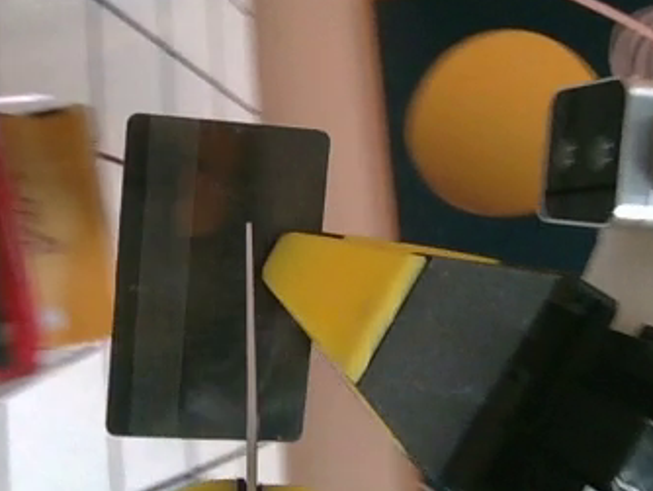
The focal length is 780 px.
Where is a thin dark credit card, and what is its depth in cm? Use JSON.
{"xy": [202, 178], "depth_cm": 20.2}
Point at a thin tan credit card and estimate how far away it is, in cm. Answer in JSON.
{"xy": [45, 147], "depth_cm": 28.6}
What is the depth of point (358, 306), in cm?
18.9
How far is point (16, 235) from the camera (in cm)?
27.2
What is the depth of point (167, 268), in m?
0.202
